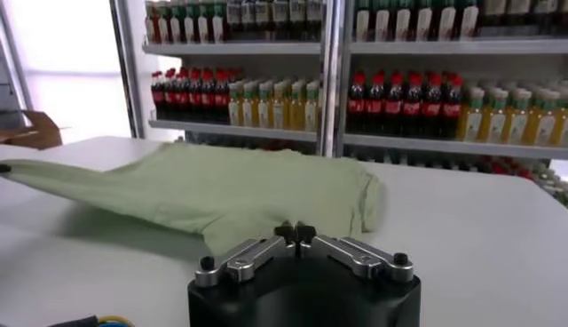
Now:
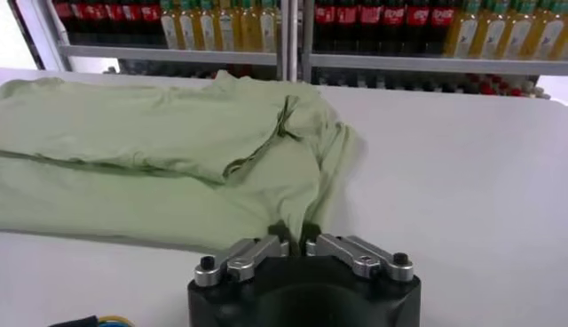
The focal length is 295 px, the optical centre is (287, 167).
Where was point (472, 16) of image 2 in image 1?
[476, 110]
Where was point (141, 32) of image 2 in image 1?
[212, 113]
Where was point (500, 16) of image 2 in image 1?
[501, 111]
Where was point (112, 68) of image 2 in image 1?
[180, 138]
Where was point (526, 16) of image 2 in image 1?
[523, 112]
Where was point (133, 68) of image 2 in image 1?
[197, 138]
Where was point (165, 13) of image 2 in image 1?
[232, 100]
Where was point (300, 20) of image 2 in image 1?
[336, 108]
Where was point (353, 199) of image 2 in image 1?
[370, 227]
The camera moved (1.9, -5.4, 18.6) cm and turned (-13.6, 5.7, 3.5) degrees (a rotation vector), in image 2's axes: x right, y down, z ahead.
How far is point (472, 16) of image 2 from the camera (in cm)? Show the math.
Same point in image 1: (476, 110)
Lens distortion: small
Without the rotation = (476, 110) rotated by (13.6, -5.7, -3.5) degrees = (444, 27)
Disparity in x = 444 - 472 = -28 px
Pixels from centre = 444 - 287 = 157 px
Depth = (focal length × move right - pixels from centre × move ahead) / disparity = (295 × 1.9 - 157 × 18.6) / (-28) = (560.5 - 2920.2) / (-28) = -2359.7 / (-28) = 84.3 cm
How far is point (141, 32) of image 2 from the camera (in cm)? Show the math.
Same point in image 1: (212, 113)
Lens distortion: small
Without the rotation = (212, 113) rotated by (13.6, -5.7, -3.5) degrees = (167, 39)
Disparity in x = 167 - 141 = 26 px
Pixels from centre = 167 - 287 = -120 px
Depth = (focal length × move right - pixels from centre × move ahead) / disparity = (295 × 1.9 - (-120) × 18.6) / 26 = (560.5 - (-2232)) / 26 = 2792.5 / 26 = 107.4 cm
